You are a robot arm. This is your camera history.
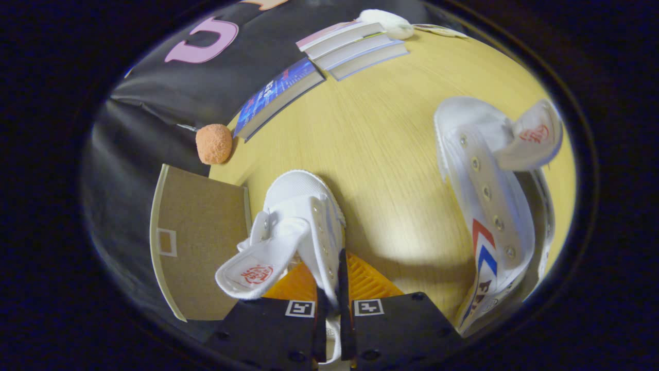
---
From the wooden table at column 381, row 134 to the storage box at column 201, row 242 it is 281mm.
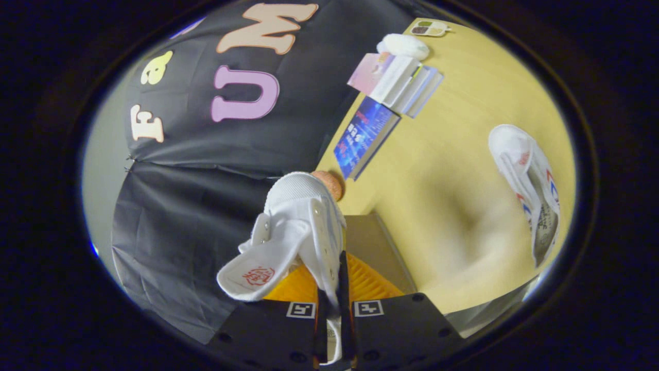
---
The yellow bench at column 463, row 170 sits 240mm from the camera.
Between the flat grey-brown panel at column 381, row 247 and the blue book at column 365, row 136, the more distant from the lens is the blue book.
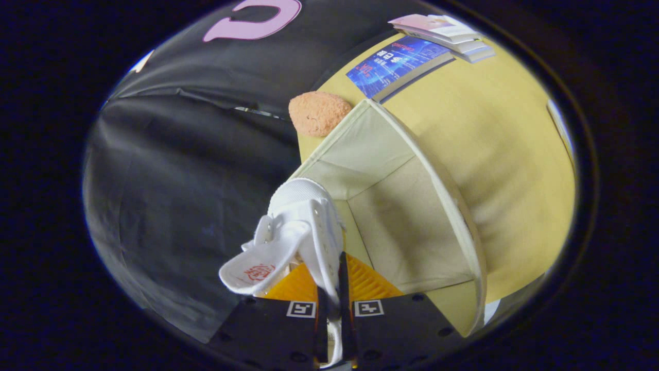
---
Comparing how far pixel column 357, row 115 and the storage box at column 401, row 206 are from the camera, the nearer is pixel column 357, row 115.
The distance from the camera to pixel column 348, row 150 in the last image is 192mm.
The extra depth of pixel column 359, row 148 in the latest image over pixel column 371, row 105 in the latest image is 64mm.
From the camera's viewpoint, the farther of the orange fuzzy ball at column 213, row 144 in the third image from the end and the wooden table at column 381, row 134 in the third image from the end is the orange fuzzy ball.
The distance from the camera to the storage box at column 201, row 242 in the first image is 168mm.
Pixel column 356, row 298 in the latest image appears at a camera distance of 77mm.
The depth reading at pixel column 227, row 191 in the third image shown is 442mm.
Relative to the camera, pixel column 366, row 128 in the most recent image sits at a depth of 163mm.
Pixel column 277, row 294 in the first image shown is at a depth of 75mm.
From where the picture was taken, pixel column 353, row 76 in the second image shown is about 427mm away.
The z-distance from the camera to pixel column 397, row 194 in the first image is 153mm.
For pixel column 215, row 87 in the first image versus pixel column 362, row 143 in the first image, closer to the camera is pixel column 362, row 143 in the first image.
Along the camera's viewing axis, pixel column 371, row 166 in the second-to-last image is 468mm out.
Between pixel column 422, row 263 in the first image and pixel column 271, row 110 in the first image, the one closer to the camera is pixel column 422, row 263 in the first image.
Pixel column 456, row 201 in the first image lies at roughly 122mm from the camera.
